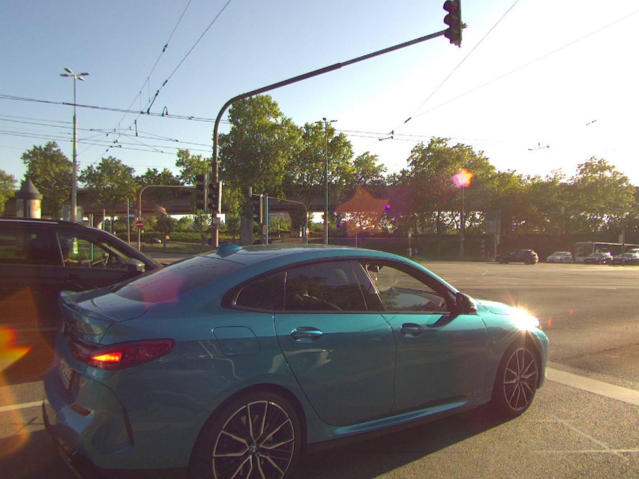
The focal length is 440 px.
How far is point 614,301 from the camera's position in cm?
1214

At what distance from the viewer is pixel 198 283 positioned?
101 inches

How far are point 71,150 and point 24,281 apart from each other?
34.9 meters

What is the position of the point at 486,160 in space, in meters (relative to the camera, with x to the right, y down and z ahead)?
(29.25, -13.39, 81.23)

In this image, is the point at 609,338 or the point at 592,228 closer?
the point at 609,338

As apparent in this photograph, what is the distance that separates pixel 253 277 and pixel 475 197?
68.4m

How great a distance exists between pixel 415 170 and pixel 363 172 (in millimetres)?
8464

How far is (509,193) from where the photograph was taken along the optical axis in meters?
69.3

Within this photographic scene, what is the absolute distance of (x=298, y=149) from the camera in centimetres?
5402

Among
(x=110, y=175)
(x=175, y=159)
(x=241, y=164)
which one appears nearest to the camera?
(x=241, y=164)

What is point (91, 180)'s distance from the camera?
248 feet

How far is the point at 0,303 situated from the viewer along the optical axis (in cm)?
426

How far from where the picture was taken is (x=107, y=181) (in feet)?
246

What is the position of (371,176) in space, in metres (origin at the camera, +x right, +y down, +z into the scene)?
(8.95, -10.48, 78.34)

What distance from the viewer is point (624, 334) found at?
7845mm

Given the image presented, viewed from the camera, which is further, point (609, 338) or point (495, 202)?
point (495, 202)

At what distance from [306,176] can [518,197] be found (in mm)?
34232

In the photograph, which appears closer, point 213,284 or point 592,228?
point 213,284

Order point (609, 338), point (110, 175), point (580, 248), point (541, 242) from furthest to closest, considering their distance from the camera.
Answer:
point (541, 242) → point (110, 175) → point (580, 248) → point (609, 338)

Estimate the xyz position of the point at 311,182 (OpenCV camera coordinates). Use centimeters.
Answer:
(-105, -683, 5534)

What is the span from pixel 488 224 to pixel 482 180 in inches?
515

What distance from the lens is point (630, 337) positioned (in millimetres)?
7541

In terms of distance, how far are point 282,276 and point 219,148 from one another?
49323 millimetres
